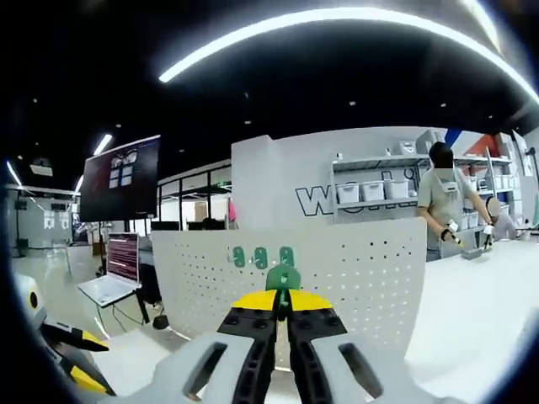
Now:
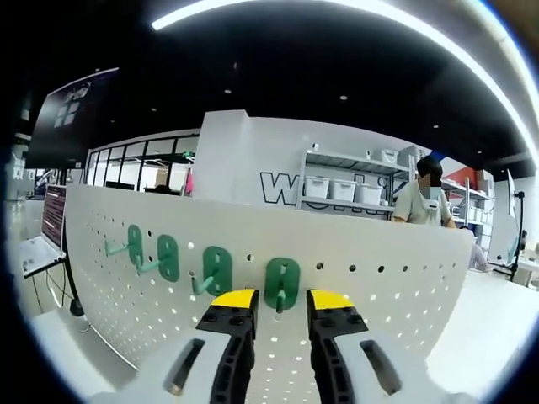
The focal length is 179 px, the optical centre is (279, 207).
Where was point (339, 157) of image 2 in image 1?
[363, 161]
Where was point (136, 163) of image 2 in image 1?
[173, 200]
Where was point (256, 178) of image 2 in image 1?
[292, 195]
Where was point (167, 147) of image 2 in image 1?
[201, 181]
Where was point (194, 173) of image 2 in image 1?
[234, 202]
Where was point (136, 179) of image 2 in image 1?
[178, 215]
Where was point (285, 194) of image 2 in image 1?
[321, 204]
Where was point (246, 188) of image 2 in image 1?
[285, 207]
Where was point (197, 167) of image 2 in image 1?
[236, 195]
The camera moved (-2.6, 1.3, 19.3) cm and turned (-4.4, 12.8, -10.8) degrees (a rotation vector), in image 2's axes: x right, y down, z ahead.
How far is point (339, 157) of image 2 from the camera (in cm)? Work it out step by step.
In image 1: (363, 161)
Lens distortion: too large to triangulate
Depth by eye ≈ 209.0 cm
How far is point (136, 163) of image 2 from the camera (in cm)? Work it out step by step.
In image 1: (173, 200)
Lens distortion: too large to triangulate
Depth by eye ≈ 342.9 cm
